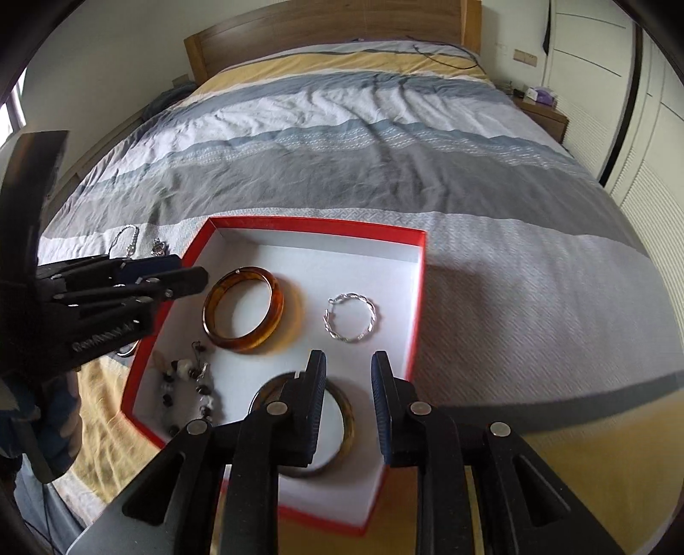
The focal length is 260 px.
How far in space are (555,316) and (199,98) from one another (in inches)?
61.03

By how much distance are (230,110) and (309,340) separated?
79.4 centimetres

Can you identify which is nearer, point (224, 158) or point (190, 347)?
point (190, 347)

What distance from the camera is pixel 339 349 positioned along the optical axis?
0.607 ft

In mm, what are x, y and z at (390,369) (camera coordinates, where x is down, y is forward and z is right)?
(31, 100, 17)

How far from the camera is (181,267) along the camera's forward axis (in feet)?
0.58

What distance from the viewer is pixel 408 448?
0.06 m

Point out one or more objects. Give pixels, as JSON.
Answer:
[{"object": "translucent amber bangle", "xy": [243, 310]}, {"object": "dark brown wooden bangle", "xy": [346, 420]}, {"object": "black-and-white beaded bracelet", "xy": [188, 392]}, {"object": "twisted silver wire bangle", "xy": [351, 317]}]

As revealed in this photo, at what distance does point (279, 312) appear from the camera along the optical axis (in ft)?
0.66

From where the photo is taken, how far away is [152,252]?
275 mm

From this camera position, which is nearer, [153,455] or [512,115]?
[153,455]

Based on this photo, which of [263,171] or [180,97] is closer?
[263,171]

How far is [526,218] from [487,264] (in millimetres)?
98

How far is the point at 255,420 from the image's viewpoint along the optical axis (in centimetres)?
6.7

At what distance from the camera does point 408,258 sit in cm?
20.5

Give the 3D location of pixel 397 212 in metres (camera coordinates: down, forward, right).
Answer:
(-0.078, 0.250, 0.048)

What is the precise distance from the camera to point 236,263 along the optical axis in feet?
0.78

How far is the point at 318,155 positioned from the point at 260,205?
0.12m
